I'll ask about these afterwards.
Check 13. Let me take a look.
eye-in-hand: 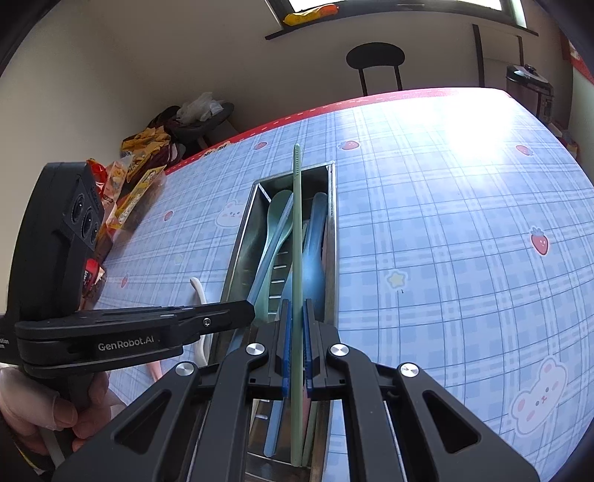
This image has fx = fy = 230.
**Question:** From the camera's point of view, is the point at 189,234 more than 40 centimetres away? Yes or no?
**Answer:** no

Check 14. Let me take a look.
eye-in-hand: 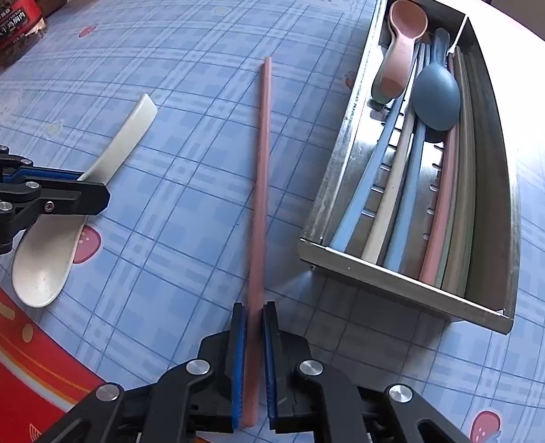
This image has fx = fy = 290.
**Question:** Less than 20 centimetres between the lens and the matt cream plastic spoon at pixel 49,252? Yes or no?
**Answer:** yes

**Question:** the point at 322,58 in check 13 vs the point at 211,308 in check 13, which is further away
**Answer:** the point at 322,58 in check 13

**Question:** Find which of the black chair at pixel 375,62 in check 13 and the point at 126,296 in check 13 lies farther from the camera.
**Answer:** the black chair at pixel 375,62 in check 13

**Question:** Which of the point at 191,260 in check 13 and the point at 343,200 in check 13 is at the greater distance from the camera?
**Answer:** the point at 191,260 in check 13

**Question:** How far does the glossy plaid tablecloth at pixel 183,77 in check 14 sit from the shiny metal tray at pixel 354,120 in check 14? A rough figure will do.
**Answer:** 14 centimetres

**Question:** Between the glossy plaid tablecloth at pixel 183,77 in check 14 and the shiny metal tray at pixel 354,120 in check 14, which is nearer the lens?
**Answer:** the shiny metal tray

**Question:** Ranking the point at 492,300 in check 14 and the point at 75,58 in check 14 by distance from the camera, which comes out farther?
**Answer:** the point at 75,58 in check 14

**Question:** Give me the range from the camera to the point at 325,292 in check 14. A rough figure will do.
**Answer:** 13 centimetres

